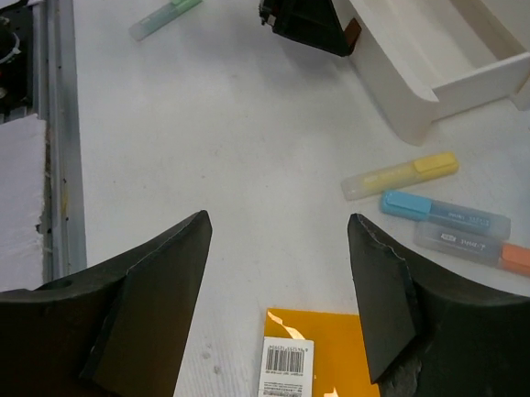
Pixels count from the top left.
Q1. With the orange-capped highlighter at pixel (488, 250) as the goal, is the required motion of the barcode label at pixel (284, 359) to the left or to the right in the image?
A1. Right.

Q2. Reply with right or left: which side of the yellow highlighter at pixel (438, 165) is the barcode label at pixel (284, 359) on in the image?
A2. Left.

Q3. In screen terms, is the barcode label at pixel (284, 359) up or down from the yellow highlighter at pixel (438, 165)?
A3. Down.

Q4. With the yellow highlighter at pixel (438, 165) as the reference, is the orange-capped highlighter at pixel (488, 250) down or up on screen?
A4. Down.

